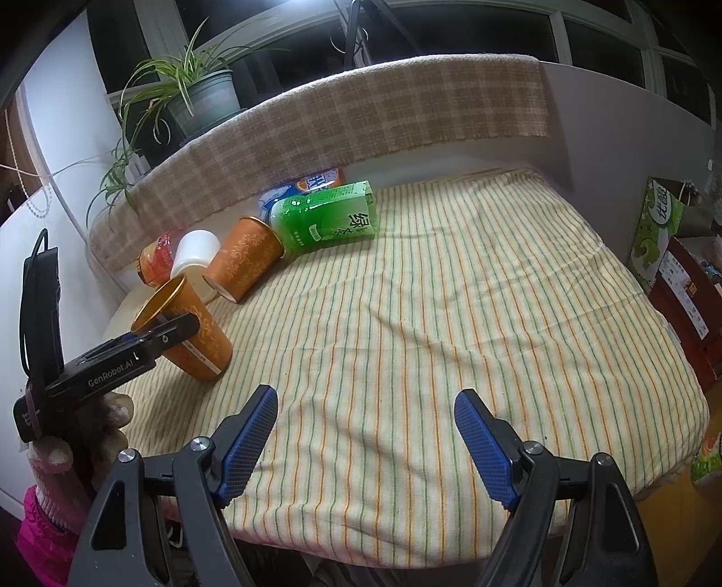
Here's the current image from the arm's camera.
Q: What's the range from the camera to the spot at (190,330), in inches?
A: 6.9 in
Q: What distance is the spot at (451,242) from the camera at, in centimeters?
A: 26.3 cm
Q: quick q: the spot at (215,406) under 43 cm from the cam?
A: yep
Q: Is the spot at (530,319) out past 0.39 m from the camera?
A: nope
